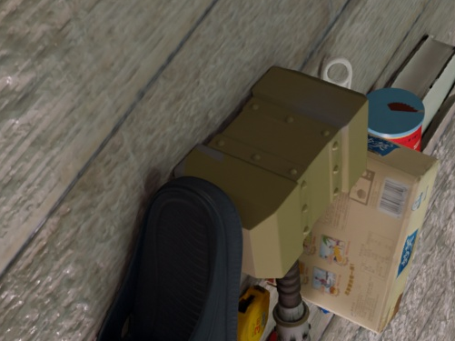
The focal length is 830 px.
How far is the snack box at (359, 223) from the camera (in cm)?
90.6
